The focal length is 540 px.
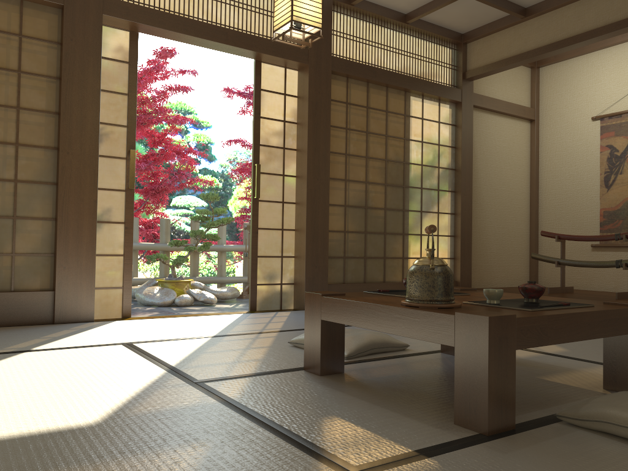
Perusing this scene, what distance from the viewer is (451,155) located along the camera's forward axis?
240 inches

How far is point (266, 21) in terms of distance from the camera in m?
4.81

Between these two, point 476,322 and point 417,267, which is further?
point 417,267

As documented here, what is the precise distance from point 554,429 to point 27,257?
3435 millimetres

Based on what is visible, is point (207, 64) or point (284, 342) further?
point (207, 64)

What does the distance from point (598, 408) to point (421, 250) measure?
4187 mm

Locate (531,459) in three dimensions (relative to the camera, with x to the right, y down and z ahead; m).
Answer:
(0.57, 0.59, 1.42)

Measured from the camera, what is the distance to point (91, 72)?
3.90m

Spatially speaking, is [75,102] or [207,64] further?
[207,64]

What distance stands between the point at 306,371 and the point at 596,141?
5327 mm

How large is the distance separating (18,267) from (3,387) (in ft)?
6.22

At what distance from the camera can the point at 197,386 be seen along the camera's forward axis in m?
2.11

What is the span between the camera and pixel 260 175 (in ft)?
15.8

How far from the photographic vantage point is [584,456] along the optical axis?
1448 mm

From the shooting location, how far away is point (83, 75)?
387 centimetres

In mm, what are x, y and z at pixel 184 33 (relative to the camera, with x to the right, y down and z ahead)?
(-1023, -1593, 4289)

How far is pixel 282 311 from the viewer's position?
469cm

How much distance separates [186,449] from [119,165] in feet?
10.4

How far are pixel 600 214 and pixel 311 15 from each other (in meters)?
4.53

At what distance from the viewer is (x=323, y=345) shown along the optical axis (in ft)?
7.64

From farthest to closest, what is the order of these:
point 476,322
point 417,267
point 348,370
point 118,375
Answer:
point 348,370, point 118,375, point 417,267, point 476,322

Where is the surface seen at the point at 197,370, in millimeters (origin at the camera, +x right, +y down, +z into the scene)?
(-511, 592, 2381)

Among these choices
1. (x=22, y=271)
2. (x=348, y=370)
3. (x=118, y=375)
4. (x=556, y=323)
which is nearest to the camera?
(x=556, y=323)
